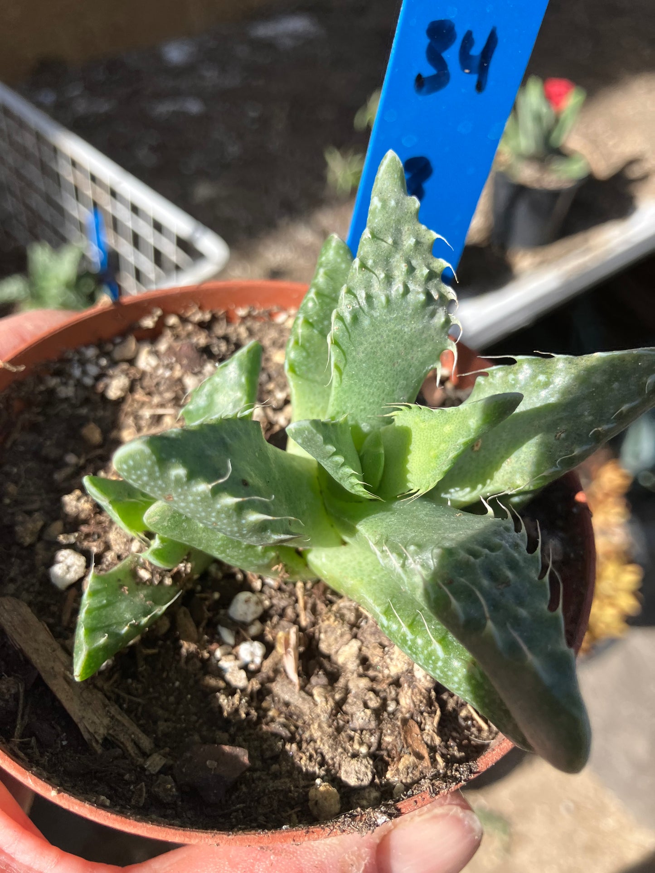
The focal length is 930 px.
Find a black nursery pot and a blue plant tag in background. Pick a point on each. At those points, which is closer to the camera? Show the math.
Black nursery pot: at (528, 212), depth ≈ 91.0 cm
Blue plant tag in background: at (101, 254), depth ≈ 60.3 cm
Compare the depths: 60.3 < 91.0
Closer to the camera: blue plant tag in background
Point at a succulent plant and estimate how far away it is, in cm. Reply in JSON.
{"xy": [543, 129], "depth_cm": 95.0}
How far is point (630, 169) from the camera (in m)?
1.008
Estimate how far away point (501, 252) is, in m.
0.940
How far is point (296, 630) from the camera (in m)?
0.517
